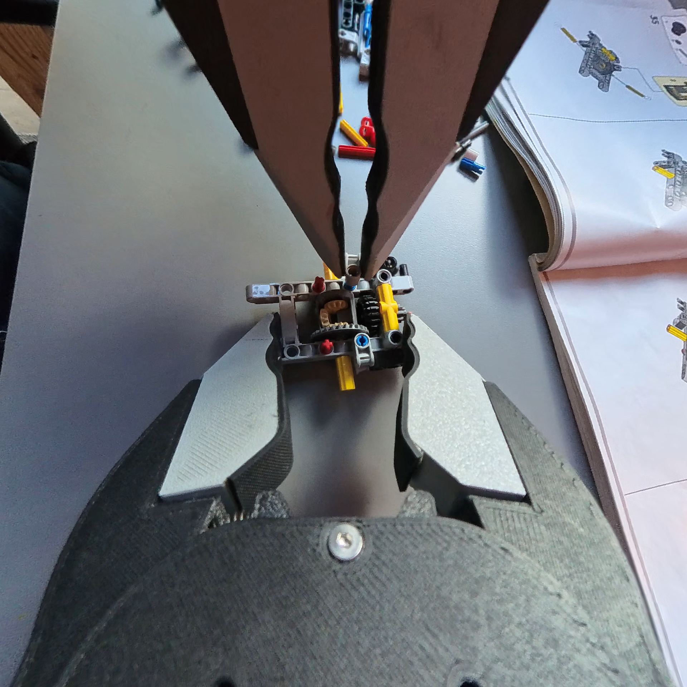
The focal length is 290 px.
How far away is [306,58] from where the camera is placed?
0.07m

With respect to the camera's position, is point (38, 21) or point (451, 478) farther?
point (38, 21)

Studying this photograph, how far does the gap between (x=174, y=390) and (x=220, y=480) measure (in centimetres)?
9.9

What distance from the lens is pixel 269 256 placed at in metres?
0.16

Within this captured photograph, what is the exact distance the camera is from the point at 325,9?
6.5cm

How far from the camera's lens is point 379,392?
0.505 feet

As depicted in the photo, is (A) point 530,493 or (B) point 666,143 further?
(B) point 666,143

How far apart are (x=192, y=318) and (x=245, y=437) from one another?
0.10 meters

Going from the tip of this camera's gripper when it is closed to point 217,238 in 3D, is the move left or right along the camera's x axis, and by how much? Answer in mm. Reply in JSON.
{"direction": "left", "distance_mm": 71}

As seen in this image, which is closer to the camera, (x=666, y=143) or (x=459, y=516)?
(x=459, y=516)

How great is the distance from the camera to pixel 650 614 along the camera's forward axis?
5.51 inches

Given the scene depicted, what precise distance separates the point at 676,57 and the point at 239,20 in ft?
1.21

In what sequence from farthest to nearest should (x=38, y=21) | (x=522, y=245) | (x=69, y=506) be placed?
(x=38, y=21)
(x=522, y=245)
(x=69, y=506)

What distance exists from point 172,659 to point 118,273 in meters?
0.17

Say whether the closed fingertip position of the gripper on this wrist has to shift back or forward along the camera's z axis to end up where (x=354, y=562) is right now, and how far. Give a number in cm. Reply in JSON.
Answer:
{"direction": "back", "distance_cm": 10.5}

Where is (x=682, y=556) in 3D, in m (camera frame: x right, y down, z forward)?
(0.174, 0.109, 0.148)

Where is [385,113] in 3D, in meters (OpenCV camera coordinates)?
(0.012, -0.064, 0.080)

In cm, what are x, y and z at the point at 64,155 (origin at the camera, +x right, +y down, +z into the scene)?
(-15.6, -10.6, 16.2)

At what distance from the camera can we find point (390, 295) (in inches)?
5.57

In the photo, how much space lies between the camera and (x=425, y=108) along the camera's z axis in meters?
0.08

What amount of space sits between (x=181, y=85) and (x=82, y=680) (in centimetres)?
25.8

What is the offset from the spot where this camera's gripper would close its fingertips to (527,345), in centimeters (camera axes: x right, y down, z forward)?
(10.8, 1.5, 1.6)

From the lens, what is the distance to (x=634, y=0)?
243 mm

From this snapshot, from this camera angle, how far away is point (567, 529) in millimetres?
55

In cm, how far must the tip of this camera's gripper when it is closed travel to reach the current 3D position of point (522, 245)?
12.8

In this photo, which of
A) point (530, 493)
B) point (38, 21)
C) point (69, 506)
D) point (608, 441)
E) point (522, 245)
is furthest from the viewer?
point (38, 21)

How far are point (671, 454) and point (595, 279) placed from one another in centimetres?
10.6
